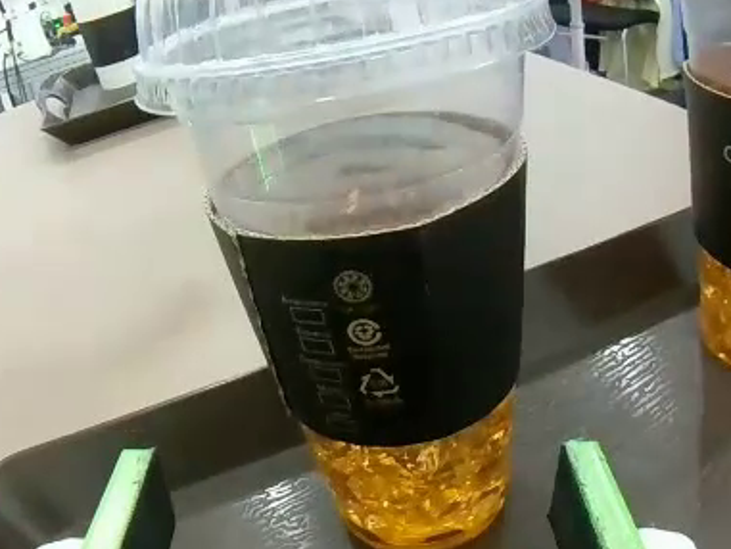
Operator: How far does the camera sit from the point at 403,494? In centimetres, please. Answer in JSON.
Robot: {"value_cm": 17.9}
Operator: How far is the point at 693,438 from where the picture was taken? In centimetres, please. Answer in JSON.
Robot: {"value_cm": 21.5}
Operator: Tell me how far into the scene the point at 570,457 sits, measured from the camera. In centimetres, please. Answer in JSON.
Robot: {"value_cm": 12.4}
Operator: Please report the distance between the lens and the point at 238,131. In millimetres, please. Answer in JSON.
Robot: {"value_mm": 124}
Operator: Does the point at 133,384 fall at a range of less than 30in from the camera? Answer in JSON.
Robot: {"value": true}
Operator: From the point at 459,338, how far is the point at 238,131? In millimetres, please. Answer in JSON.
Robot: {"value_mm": 64}
